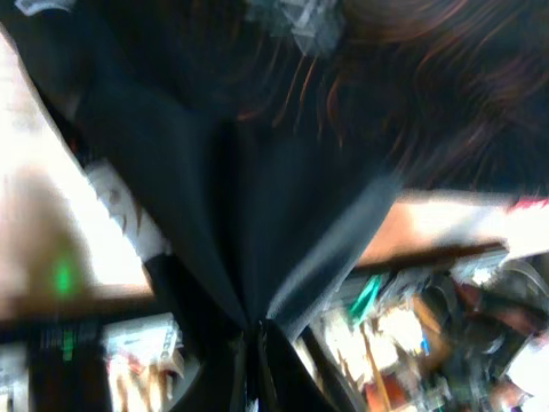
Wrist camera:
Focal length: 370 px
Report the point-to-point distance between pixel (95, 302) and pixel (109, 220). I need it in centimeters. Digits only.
10.4
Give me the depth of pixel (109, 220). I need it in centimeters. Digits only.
26.8
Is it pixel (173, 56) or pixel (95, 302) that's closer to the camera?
pixel (173, 56)
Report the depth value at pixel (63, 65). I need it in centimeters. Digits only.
17.5
